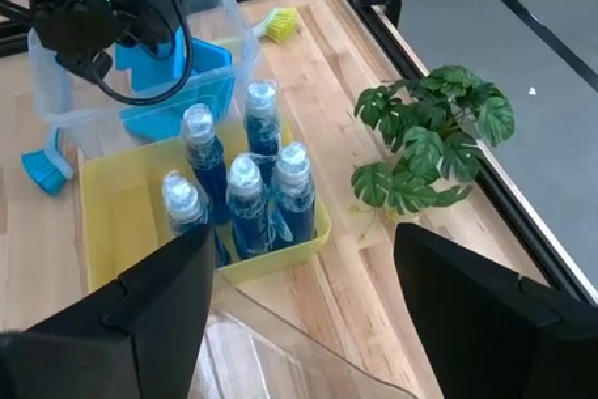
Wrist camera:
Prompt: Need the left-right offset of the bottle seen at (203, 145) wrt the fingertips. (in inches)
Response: 3.1 left

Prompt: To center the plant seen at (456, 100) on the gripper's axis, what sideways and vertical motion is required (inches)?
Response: 7.8 right, then 1.7 down

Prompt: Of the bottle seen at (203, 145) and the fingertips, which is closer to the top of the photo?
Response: the bottle seen at (203, 145)

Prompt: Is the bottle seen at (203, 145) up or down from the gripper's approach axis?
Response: down

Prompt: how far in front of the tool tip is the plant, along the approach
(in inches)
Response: 15.0

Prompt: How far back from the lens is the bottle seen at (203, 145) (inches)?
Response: 16.5

